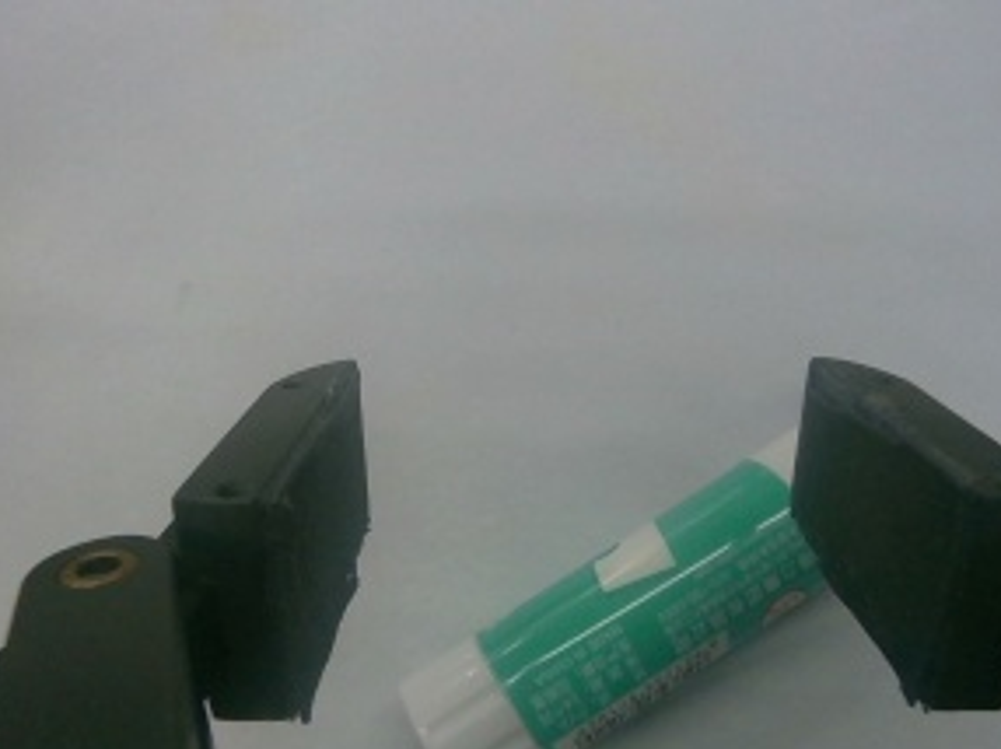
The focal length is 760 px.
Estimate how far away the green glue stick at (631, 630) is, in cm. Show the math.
Real size ≈ 2.4 cm
Opposite edges: (589, 564), (671, 691)
Size in pixels = √((671 − 589)² + (691 − 564)²) = 151 px
Distance = focal length × real size ÷ size in pixels = 760 × 2.4 ÷ 151 = 12.1 cm
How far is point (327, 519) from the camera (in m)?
0.084
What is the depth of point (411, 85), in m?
0.212
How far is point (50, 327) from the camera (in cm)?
18.4
